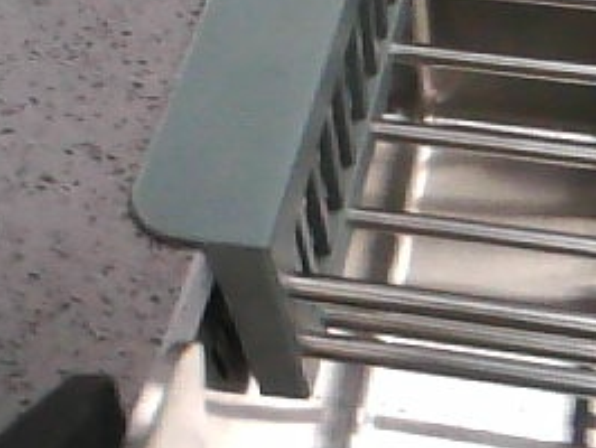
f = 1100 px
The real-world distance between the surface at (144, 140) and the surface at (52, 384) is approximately 7 cm.
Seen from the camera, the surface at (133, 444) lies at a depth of 12 cm.
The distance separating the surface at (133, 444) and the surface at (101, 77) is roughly 20 cm.
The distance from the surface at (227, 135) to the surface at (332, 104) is 4 cm.
